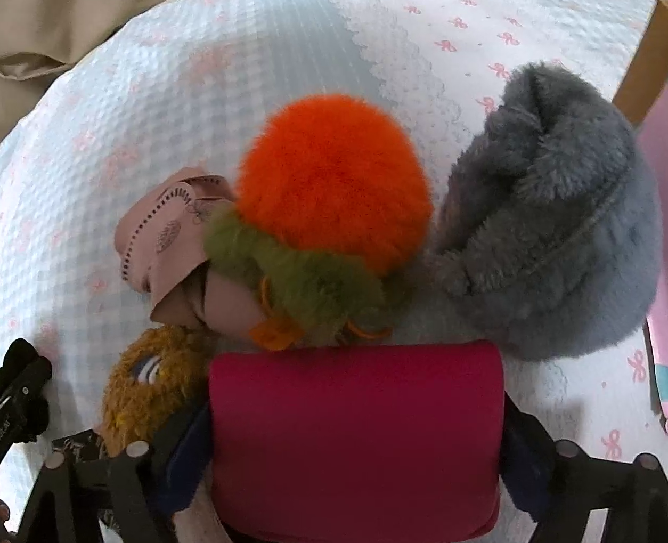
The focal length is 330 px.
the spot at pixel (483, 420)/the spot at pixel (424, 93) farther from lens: The spot at pixel (424, 93)
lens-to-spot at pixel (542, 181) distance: 70 millimetres
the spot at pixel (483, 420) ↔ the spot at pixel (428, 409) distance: 17 millimetres
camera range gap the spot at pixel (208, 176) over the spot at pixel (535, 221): 74 millimetres
